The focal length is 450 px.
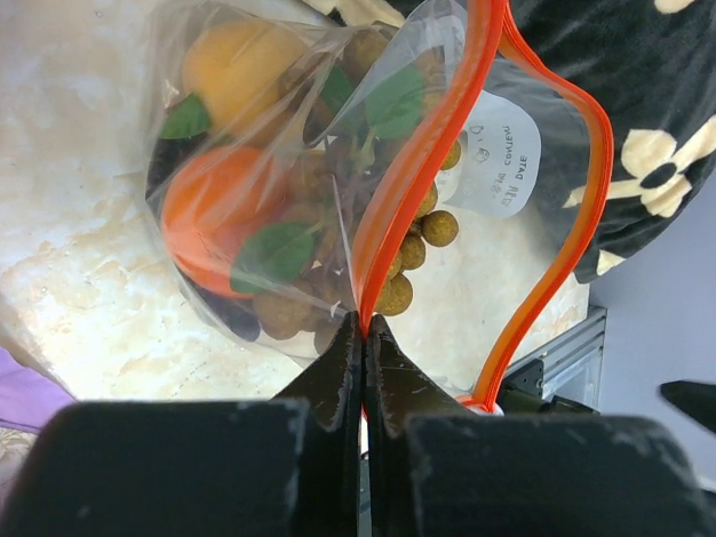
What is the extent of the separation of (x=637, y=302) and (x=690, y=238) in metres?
0.133

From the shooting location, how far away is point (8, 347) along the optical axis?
0.262 metres

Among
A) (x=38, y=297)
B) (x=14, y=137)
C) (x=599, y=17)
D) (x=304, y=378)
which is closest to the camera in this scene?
(x=304, y=378)

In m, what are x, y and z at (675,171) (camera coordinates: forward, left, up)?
(0.431, -0.313, 0.095)

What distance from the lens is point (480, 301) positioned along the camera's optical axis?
54.7cm

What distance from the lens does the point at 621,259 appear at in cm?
56.8

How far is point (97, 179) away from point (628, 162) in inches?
17.27

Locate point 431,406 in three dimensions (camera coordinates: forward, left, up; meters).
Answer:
(0.034, -0.006, -0.011)

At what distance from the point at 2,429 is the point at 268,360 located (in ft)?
0.574

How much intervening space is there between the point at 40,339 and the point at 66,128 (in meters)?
0.128

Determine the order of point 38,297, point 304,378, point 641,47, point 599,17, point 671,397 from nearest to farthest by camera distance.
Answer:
point 304,378
point 671,397
point 38,297
point 599,17
point 641,47

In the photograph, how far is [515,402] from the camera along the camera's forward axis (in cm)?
57.3

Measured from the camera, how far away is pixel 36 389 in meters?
0.269

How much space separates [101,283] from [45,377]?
6.5cm

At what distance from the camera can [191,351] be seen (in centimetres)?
33.2

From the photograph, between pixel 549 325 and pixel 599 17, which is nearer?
pixel 599 17

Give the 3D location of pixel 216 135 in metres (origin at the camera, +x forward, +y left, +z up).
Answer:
(0.255, 0.081, 0.076)

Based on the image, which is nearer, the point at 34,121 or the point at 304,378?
the point at 304,378

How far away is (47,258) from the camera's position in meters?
0.265

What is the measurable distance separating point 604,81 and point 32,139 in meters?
0.390

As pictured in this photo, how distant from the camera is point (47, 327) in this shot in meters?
0.272

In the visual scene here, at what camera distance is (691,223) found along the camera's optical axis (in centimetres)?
64.7

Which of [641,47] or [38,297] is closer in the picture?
[38,297]
